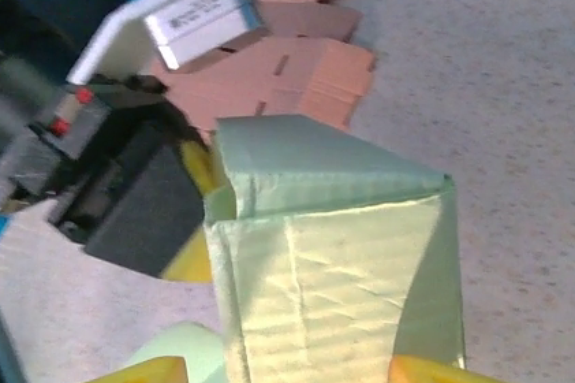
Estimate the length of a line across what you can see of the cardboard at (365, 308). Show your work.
True span ≈ 4.1 cm
Edges: (222, 317), (461, 303)
Span in the image = √((461 − 222)² + (317 − 303)²) = 239 px
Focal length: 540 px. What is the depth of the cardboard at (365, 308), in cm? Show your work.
Depth = focal length × true span / span in the image = 540 × 4.1 / 239 = 9.3 cm
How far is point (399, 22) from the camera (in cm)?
41.2
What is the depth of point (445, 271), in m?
0.09
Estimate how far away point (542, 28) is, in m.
0.34
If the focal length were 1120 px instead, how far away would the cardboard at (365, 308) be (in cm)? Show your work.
Depth = focal length × true span / span in the image = 1120 × 4.1 / 239 = 19.2 cm
